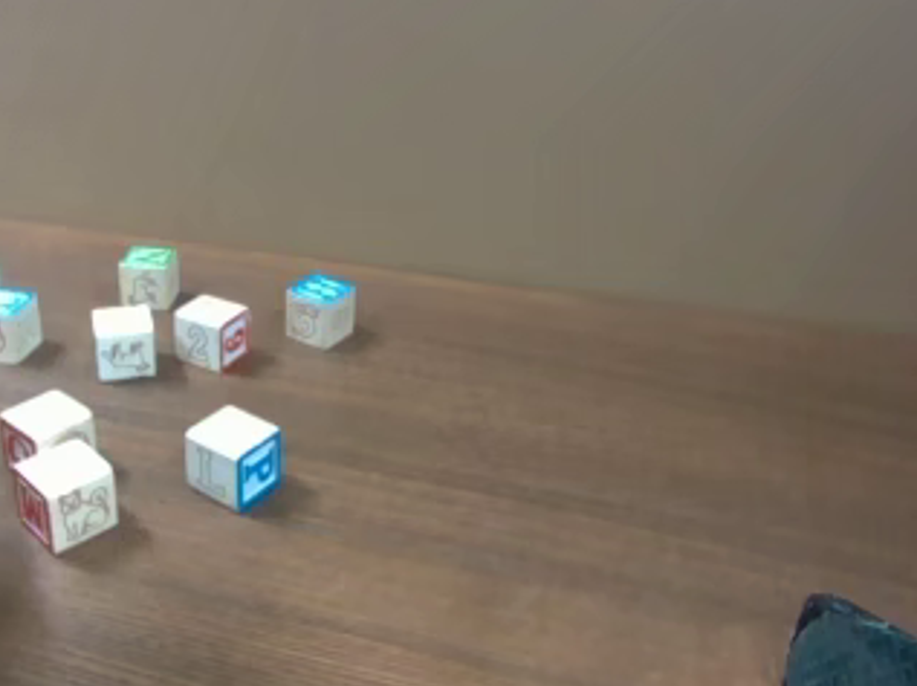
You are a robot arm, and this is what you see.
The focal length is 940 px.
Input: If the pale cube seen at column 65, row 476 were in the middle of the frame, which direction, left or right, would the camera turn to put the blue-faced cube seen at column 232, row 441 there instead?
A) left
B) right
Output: B
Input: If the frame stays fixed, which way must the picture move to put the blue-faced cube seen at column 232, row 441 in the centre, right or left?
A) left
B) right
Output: B
